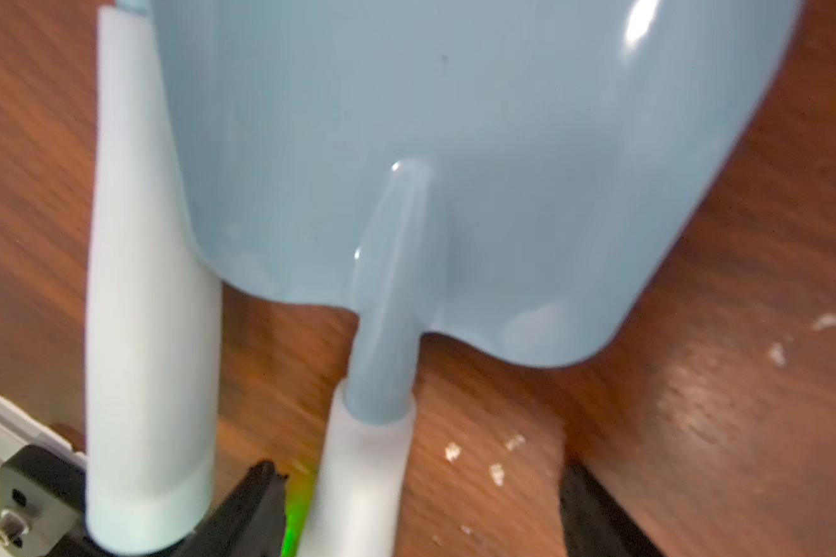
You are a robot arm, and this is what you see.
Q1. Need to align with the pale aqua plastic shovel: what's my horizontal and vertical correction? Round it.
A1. Right 0 inches / up 3 inches.

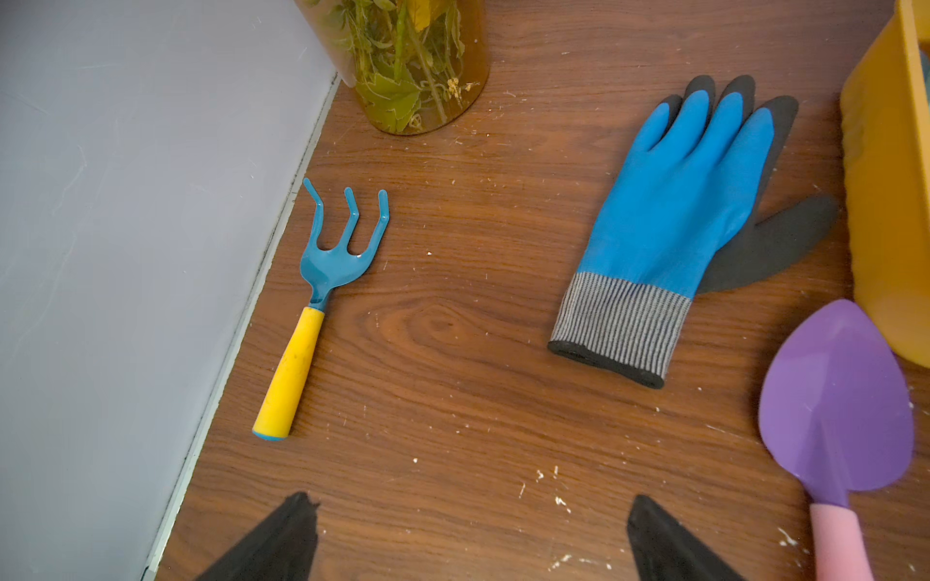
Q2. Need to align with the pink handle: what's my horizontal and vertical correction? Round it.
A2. Right 8 inches / down 3 inches.

